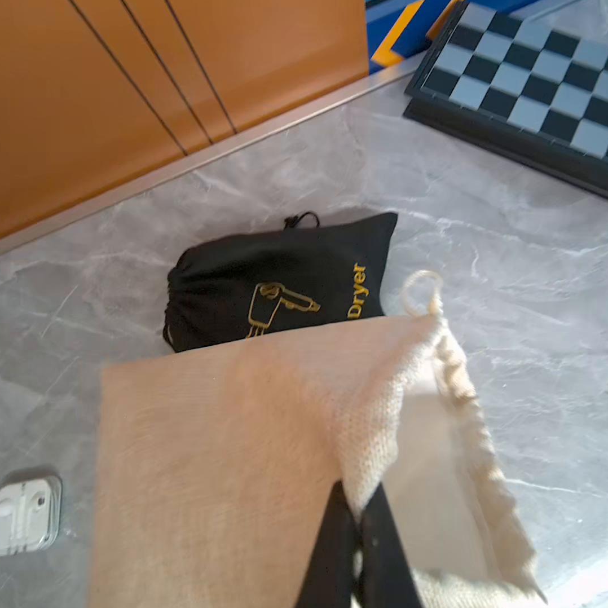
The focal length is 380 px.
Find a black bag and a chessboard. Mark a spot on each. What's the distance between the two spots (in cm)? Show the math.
Black bag: at (249, 285), depth: about 34.9 cm
Chessboard: at (591, 111), depth: about 42.3 cm
Offset in the image plane: about 40.4 cm
Depth offset = 42.3 - 34.9 = 7.4 cm
Total distance = sqrt(offset in the image plane^2 + depth offset^2) = sqrt(40.4^2 + 7.4^2) = 41.1 cm
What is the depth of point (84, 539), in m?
0.368
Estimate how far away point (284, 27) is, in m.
0.432
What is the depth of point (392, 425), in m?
0.090
